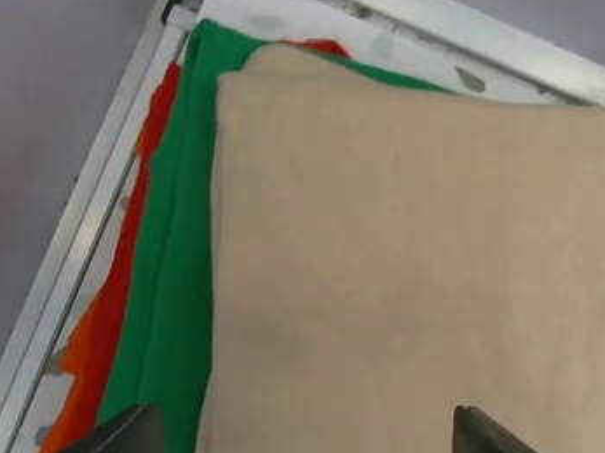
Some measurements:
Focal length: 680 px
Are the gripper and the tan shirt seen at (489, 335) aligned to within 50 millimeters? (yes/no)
No
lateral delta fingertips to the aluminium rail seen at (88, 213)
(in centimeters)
11.1 centimeters left, roughly.
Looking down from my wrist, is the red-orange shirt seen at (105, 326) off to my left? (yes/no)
Yes
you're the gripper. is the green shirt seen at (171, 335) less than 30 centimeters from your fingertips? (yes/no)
Yes
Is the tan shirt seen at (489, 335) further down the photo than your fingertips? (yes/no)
No.
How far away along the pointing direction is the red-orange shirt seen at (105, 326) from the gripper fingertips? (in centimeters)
9.0 centimeters along the approach axis.
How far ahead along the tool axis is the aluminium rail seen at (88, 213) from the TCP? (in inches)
Looks like 6.6 inches.
